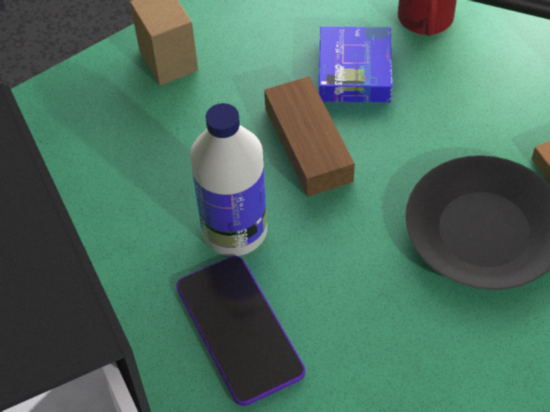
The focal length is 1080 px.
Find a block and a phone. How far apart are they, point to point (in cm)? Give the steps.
Block: at (308, 136), depth: about 113.0 cm
Phone: at (241, 330), depth: about 103.0 cm
Difference across the image: about 20.4 cm
Depth difference = 113.0 - 103.0 = 10.0 cm
Straight-line distance = sqrt(difference across the image^2 + depth difference^2) = sqrt(20.4^2 + 10.0^2) = 22.7 cm
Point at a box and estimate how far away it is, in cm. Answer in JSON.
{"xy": [165, 38], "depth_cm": 116.5}
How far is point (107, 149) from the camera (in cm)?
117.0
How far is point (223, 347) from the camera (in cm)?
102.1
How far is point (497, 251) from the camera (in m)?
1.08
